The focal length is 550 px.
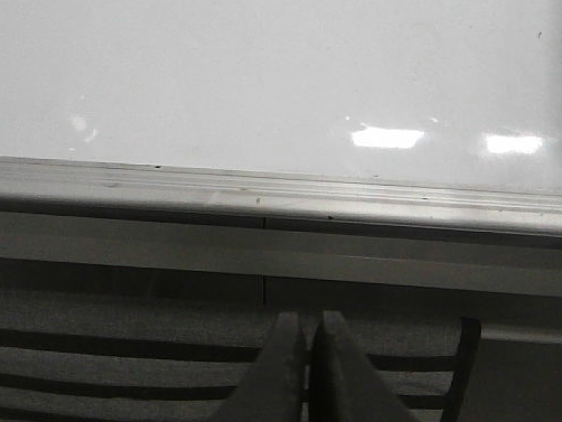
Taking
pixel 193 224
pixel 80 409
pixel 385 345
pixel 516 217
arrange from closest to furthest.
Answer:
1. pixel 516 217
2. pixel 193 224
3. pixel 385 345
4. pixel 80 409

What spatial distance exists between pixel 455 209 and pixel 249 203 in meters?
0.096

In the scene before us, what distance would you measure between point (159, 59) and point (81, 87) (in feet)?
0.130

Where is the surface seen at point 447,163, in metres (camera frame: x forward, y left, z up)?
(0.256, -0.078, 0.022)

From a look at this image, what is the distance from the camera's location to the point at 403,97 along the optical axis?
25.5 cm

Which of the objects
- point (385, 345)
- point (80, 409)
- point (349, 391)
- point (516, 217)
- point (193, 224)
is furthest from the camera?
point (80, 409)

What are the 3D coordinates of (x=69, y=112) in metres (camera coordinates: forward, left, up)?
(0.269, 0.100, 0.047)

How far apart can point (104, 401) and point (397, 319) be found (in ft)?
0.718

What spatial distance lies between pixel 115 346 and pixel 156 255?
110 mm

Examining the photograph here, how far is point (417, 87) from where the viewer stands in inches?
9.99

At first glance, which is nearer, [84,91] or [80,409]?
[84,91]

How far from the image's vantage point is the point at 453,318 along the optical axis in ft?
1.106

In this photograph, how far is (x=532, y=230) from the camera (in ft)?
0.822

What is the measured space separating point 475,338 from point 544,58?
18.3 centimetres

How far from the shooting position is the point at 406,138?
0.256m

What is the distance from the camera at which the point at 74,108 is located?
26.8cm

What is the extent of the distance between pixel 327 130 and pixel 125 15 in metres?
0.109

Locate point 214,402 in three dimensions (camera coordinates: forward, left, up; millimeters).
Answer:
(401, 47, -136)

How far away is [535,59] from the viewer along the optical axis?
248 millimetres

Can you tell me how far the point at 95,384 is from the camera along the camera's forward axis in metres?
0.397

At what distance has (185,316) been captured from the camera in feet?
1.162

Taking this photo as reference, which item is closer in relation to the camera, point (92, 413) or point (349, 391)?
point (349, 391)

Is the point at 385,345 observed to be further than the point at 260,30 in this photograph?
Yes
